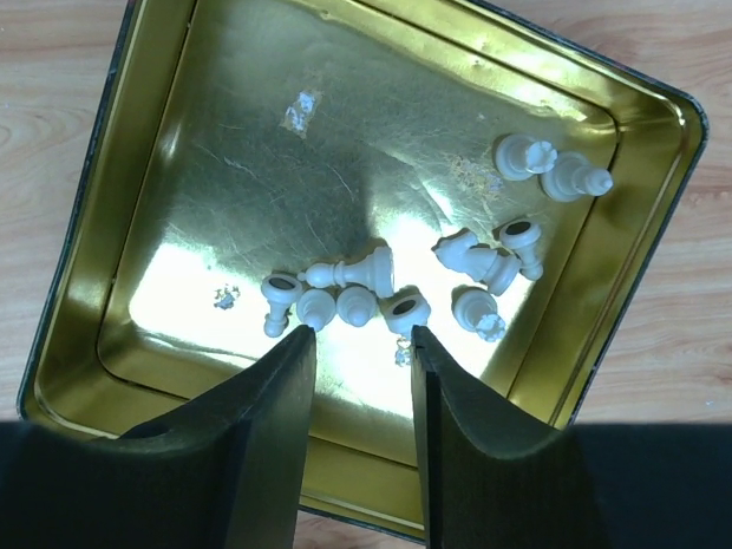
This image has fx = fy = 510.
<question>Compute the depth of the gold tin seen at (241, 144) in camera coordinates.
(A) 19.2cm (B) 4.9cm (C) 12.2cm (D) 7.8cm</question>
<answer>A</answer>
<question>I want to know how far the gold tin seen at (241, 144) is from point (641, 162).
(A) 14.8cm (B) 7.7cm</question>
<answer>A</answer>
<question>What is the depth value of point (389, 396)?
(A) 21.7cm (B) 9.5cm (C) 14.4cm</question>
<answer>A</answer>
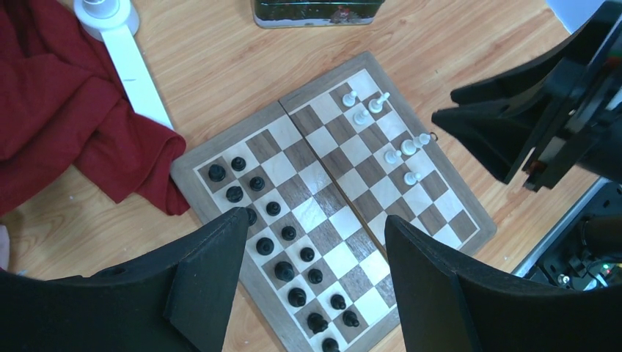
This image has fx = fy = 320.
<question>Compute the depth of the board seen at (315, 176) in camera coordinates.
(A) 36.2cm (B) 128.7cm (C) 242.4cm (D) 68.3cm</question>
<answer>A</answer>
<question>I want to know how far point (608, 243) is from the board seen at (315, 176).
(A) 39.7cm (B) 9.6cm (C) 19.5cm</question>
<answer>A</answer>
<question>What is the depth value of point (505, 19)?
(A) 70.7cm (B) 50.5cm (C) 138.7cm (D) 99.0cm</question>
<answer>B</answer>
